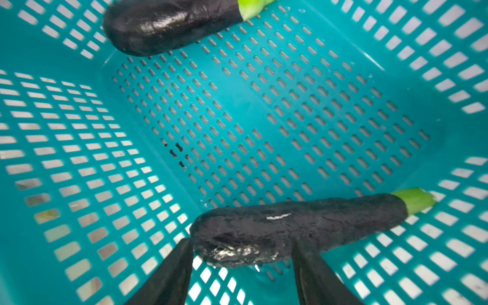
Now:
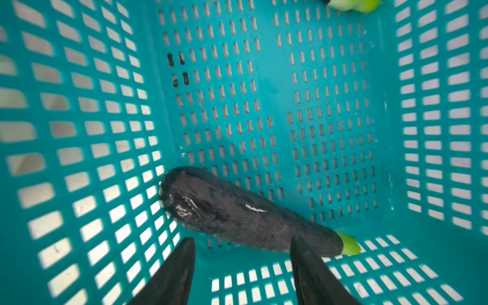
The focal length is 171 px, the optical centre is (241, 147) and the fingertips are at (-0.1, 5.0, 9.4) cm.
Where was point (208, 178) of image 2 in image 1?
[222, 212]
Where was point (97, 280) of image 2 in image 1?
out of view
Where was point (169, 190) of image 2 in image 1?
[195, 240]
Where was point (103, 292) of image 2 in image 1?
out of view
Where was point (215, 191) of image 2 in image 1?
[232, 220]
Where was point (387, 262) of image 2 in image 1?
[481, 193]
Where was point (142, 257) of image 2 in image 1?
out of view
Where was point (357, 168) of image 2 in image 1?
[371, 115]
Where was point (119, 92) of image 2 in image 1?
[133, 188]
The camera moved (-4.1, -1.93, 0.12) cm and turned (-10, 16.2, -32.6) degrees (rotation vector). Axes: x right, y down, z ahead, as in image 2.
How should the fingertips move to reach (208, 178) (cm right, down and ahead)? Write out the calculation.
Same point in image 1: (222, 212)
Lens distortion: small
Corrected for the turn = (222, 212) rotated by (10, -16.2, 32.6) degrees = (148, 151)
Disparity in x = 148 - 208 = -60 px
Pixels from centre = 148 - 241 = -93 px
Depth = (focal length * move right - pixels from centre * move ahead) / disparity = (171 * (-4.1) - (-93) * 0.12) / (-60) = (-701.1 - (-11.16)) / (-60) = -689.94 / (-60) = 11.5 cm
Right of the camera = (x - centre x) * depth / focal length = (208 - 241) * 11.5 / 171 = -2.2 cm
Down from the camera = (y - centre y) * depth / focal length = (178 - 147) * 11.5 / 171 = 2.1 cm
Offset = (right, down, depth) - fingertips = (-2.2, 2.1, 11.5) - (-0.1, 5.0, 9.4) = (-2.1, -2.9, 2.1) cm
Is that point where the fingertips would close? no
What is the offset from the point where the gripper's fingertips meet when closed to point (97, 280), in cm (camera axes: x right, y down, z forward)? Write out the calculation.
Same point in image 1: out of view, so can't triangulate
Depth: about 7.6 cm
Right of the camera: about -6.4 cm
Down from the camera: about 5.5 cm
Offset = (right, down, depth) - fingertips = (-6.4, 5.5, 7.6) - (-0.1, 5.0, 9.4) = (-6.3, 0.5, -1.8) cm
Is that point where the fingertips would close? no
